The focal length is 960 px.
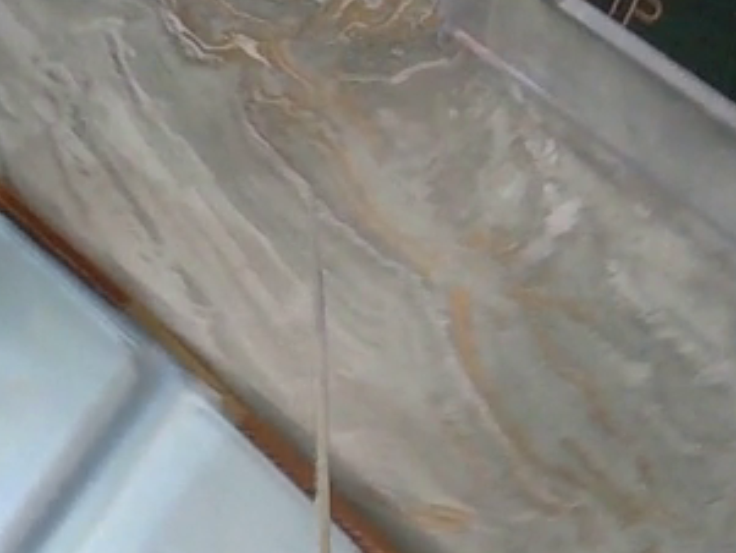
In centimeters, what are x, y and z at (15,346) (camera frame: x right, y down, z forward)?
(-8.7, 1.7, 23.2)

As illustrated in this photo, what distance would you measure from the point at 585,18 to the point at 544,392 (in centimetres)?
7.9

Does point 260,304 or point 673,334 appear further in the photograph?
point 260,304

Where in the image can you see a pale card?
(323, 436)

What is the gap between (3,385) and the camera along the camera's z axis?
230 millimetres

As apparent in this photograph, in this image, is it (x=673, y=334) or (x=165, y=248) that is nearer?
(x=673, y=334)

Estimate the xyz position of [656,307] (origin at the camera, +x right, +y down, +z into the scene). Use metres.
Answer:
(0.060, 0.006, 0.202)

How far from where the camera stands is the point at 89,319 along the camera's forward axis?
23.0 cm

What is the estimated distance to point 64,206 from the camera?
0.793 ft

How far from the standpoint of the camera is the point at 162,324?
0.233 metres

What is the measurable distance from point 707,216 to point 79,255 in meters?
0.149

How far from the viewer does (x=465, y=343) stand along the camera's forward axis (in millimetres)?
212

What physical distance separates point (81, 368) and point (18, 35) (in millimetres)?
93

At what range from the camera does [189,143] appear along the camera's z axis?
233 mm

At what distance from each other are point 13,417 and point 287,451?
69 mm

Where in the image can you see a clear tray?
[705,152]

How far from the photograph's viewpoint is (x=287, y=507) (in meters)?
0.216

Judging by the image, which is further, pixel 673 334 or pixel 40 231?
pixel 40 231

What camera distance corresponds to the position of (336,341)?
0.220 metres
